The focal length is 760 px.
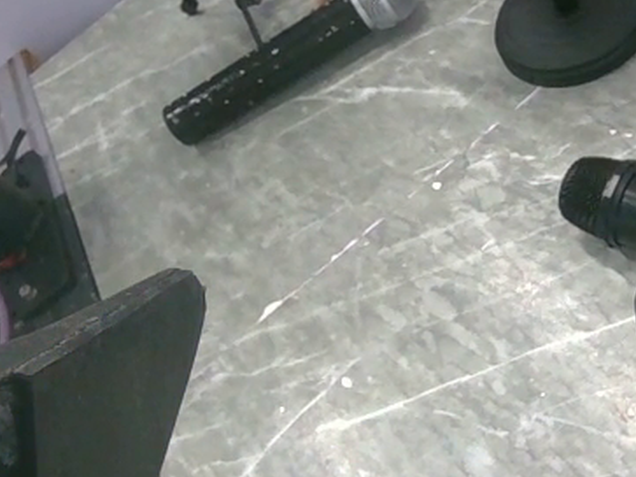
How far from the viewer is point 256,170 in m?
0.615

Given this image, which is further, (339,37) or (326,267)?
(339,37)

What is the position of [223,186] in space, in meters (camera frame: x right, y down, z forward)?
(-0.073, -0.042, 0.625)

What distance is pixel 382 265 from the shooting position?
0.502 meters

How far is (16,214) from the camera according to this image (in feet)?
2.239

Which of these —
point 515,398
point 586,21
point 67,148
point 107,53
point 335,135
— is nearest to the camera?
point 515,398

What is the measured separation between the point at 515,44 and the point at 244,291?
25.9cm

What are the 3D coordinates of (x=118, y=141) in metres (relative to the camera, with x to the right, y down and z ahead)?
(-0.181, -0.091, 0.738)

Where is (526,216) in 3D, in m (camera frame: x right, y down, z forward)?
(0.130, -0.013, 0.460)

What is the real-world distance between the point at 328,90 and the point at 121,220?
0.207 meters

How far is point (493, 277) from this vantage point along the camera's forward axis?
45.1cm

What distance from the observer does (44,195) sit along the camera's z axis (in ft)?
2.402

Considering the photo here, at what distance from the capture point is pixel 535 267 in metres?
0.440

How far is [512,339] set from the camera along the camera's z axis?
0.426m

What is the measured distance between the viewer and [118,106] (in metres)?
0.767

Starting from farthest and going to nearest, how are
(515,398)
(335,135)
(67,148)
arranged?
1. (67,148)
2. (335,135)
3. (515,398)

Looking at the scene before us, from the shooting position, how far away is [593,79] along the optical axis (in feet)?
1.584

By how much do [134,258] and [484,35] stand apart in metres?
0.326

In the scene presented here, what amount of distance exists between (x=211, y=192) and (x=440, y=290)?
0.238 metres

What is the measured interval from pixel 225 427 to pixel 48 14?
0.598 meters

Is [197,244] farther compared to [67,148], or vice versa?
[67,148]

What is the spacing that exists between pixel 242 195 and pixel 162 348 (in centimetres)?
47.5
